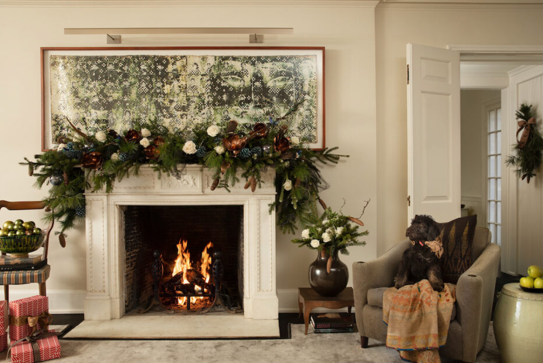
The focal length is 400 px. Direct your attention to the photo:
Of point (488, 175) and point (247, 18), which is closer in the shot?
point (247, 18)

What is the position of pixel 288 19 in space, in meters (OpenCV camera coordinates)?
(0.16, -1.47, 3.69)

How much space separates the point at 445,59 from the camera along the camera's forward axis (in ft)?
12.1

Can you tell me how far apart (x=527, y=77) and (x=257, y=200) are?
3506mm

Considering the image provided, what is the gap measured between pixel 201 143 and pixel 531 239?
12.8 ft

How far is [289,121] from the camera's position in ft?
12.0

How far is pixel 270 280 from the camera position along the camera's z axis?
133 inches

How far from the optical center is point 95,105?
366 cm

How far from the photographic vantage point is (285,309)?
12.1ft

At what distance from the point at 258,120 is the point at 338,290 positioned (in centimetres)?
162

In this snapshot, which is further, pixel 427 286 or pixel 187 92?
pixel 187 92

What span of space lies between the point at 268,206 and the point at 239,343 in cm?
110

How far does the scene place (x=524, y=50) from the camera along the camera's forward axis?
381 cm

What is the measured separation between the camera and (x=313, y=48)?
3.64 metres

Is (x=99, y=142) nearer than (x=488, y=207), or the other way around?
(x=99, y=142)

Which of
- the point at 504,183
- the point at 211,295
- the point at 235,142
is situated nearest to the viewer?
the point at 235,142

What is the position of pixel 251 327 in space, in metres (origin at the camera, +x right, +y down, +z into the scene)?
(-0.16, 1.16, 3.21)

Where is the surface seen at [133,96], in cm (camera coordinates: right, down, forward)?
(-124, -77, 366)

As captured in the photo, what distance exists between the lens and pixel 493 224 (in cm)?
573

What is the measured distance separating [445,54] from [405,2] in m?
0.62

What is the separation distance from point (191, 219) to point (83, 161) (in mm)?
1163

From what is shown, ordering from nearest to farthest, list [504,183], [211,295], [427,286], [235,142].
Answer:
1. [427,286]
2. [235,142]
3. [211,295]
4. [504,183]

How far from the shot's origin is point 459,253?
278 cm
